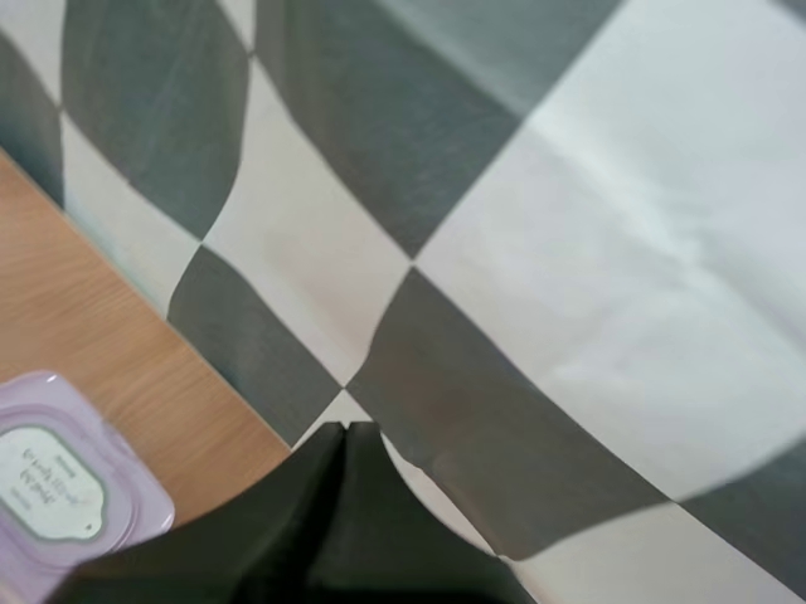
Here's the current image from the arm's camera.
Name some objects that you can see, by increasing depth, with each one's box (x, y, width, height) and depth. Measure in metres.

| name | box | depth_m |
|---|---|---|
| checkered curtain | [0, 0, 806, 604] | 0.206 |
| purple plastic case | [0, 371, 174, 233] | 0.240 |

